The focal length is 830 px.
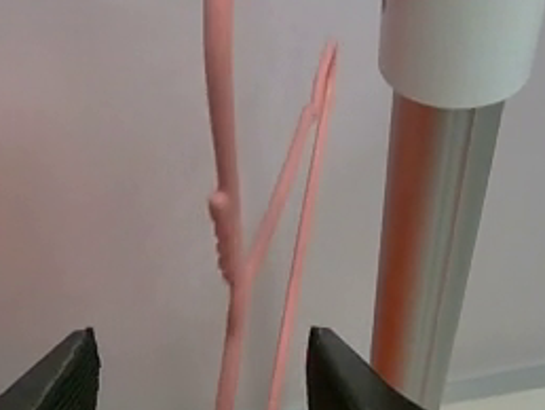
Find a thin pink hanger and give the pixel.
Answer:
(222, 212)

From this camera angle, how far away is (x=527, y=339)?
0.685m

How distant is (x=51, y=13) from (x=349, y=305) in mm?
310

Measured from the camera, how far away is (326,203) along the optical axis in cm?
52.7

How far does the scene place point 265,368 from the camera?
0.634 metres

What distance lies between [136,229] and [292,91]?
0.422 feet

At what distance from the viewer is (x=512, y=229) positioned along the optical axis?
0.584m

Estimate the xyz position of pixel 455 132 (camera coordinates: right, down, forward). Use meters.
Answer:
(0.032, -0.013, 0.148)

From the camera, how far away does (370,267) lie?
1.901ft

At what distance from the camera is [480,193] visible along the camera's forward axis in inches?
6.46

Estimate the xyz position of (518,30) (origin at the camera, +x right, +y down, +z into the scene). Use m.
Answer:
(0.038, -0.027, 0.133)

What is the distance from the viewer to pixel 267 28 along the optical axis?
0.430 meters

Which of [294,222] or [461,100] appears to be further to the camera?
[294,222]

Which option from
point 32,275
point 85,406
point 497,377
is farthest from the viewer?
point 497,377

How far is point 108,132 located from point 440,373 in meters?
0.286

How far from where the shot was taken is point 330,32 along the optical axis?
17.35 inches

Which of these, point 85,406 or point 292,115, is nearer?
point 85,406

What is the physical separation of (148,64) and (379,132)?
147 millimetres
